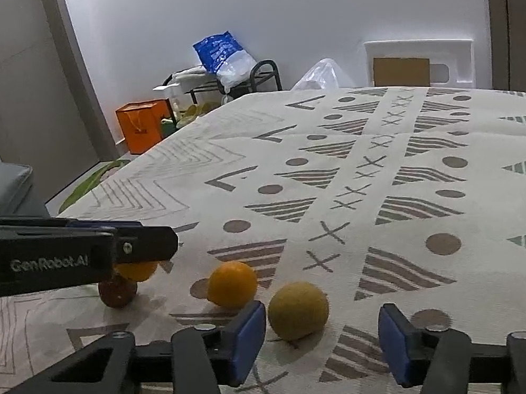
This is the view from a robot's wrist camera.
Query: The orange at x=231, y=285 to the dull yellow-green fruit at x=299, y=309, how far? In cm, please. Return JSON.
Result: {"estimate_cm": 4.2}
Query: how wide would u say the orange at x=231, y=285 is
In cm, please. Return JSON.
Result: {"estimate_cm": 2.5}
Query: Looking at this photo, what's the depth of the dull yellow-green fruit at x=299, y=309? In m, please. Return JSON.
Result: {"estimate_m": 0.168}
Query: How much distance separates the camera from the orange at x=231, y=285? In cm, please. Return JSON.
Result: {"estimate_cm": 19.1}
